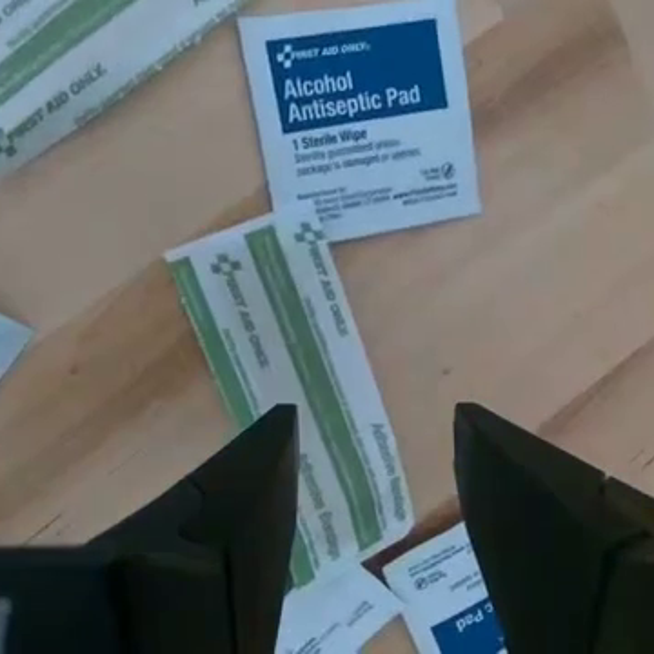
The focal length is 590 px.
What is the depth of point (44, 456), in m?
0.13
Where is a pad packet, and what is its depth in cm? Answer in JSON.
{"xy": [358, 113], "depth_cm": 13.3}
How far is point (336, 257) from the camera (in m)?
0.14
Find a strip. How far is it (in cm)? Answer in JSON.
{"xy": [295, 371], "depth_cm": 13.9}
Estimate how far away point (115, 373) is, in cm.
13.1
